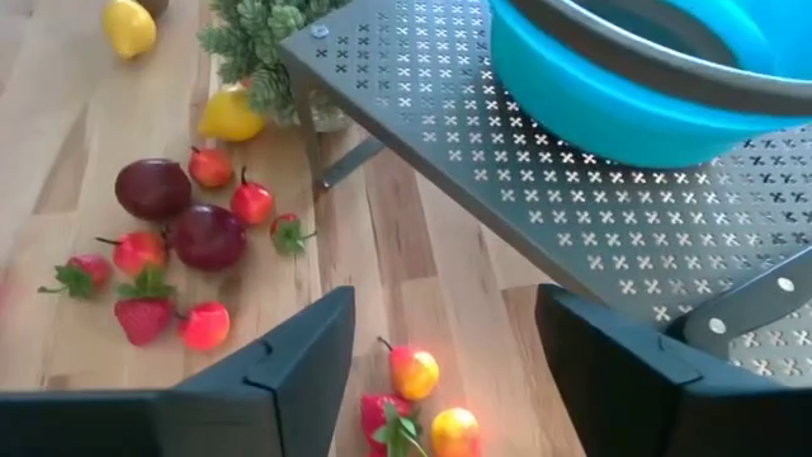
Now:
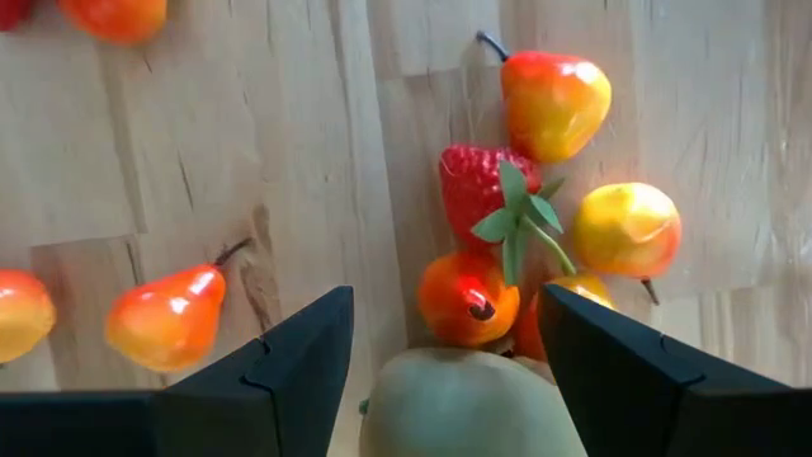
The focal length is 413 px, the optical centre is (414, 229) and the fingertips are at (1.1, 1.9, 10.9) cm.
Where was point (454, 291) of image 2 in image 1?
out of view
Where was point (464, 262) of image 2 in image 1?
[372, 454]
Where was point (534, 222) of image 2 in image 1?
[404, 432]
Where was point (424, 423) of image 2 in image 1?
out of view
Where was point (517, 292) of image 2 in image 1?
out of view
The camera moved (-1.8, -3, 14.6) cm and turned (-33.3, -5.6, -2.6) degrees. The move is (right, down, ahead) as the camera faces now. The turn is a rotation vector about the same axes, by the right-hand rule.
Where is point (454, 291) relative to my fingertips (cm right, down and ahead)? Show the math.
Same point in image 1: out of view, so can't triangulate
Depth ≈ 12.2 cm
Right of the camera = (x − centre x) × depth ÷ focal length = (454 − 414) × 12.2 ÷ 413 = 1.2 cm
Down from the camera = (y − centre y) × depth ÷ focal length = (291 − 229) × 12.2 ÷ 413 = 1.8 cm
From the fingertips = (right, down, depth) − fingertips = (1.2, 1.8, 12.2) − (1.1, 1.9, 10.9) = (0.1, -0.1, 1.3) cm
Between the fingers? maybe
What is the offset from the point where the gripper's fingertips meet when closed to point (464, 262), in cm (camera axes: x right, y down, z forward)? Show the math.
Same point in image 1: (372, 454)
Lens distortion: too large to triangulate
Depth ≈ 12.7 cm
Right of the camera = (x − centre x) × depth ÷ focal length = (464 − 414) × 12.7 ÷ 413 = 1.5 cm
Down from the camera = (y − centre y) × depth ÷ focal length = (262 − 229) × 12.7 ÷ 413 = 1.0 cm
From the fingertips = (right, down, depth) − fingertips = (1.5, 1.0, 12.7) − (1.1, 1.9, 10.9) = (0.4, -0.9, 1.8) cm
Between the fingers? no
